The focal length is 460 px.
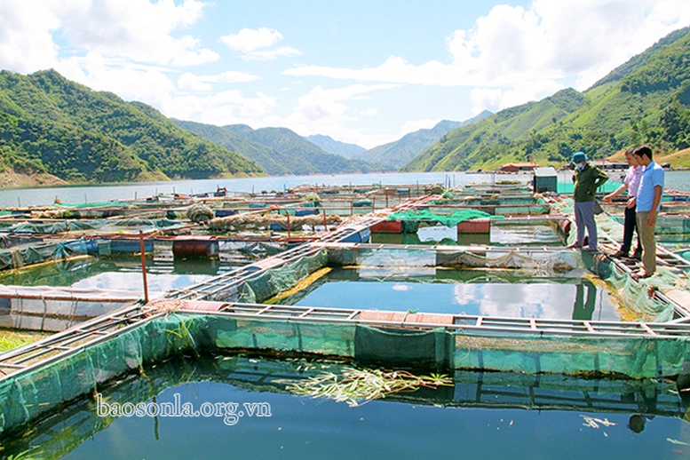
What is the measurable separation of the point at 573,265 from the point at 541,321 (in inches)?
185

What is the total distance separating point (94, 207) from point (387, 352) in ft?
75.3

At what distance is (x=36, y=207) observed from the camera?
23906mm

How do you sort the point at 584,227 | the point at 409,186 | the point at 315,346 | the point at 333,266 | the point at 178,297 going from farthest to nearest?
1. the point at 409,186
2. the point at 333,266
3. the point at 584,227
4. the point at 178,297
5. the point at 315,346

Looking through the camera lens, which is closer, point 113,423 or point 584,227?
point 113,423

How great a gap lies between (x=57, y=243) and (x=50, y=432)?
10339 mm

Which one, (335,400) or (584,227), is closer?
(335,400)

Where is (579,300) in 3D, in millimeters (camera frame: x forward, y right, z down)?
(7848, 3966, 1194)

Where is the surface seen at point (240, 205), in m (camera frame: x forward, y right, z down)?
(25.27, -5.71, -1.33)

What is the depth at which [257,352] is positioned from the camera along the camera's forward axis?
5461 mm

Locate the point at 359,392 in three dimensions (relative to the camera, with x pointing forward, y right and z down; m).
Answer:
(4.54, 0.14, 1.59)

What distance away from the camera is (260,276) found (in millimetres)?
7809

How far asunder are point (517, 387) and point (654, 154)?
85367 mm

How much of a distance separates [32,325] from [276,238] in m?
6.17

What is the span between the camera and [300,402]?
14.6 ft

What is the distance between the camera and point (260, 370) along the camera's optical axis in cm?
515

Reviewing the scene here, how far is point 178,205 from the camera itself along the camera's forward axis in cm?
2572

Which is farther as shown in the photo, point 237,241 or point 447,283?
point 237,241

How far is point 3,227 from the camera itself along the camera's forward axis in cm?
1778

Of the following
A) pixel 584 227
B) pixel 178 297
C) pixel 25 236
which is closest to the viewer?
pixel 178 297

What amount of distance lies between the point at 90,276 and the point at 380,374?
9.39 meters

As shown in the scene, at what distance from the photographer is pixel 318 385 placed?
185 inches

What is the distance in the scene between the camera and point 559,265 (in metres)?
9.39
